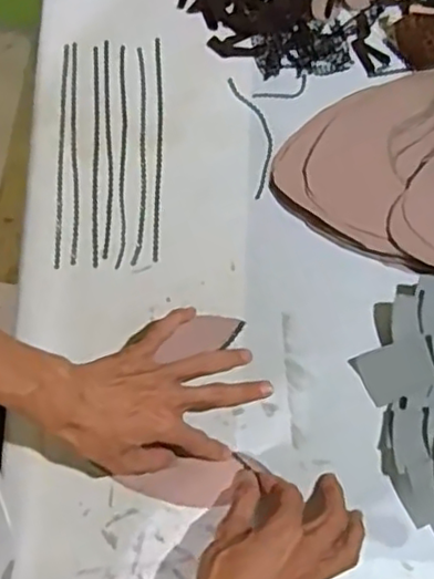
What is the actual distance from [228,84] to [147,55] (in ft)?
0.303

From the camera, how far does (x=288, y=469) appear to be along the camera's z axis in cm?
62.5

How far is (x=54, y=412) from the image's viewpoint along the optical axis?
49.5cm

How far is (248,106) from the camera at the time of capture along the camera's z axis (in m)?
0.681

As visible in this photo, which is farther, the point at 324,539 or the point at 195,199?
the point at 195,199

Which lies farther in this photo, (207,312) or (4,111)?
(4,111)

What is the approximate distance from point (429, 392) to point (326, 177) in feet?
0.718

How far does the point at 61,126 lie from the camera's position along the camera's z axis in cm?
66.6

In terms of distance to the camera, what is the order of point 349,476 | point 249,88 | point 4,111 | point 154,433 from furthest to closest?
point 4,111 > point 249,88 > point 349,476 > point 154,433

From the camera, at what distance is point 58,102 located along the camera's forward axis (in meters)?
0.670

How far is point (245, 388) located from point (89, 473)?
0.526 ft

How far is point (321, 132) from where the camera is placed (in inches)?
26.33

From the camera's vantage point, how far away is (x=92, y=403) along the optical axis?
0.523 m

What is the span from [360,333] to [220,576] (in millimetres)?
247

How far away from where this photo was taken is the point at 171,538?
2.007ft

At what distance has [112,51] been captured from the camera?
681 millimetres

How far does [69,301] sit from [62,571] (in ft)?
0.767

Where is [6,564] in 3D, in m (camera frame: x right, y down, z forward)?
(-0.180, 0.229, 0.582)

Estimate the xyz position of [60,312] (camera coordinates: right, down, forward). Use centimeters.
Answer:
(-15.0, 2.0, 63.2)

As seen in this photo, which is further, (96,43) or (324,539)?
(96,43)

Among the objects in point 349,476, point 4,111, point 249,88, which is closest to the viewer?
point 349,476

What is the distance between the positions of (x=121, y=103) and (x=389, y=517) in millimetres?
468

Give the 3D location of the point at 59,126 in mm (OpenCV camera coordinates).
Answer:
(-163, -168, 666)
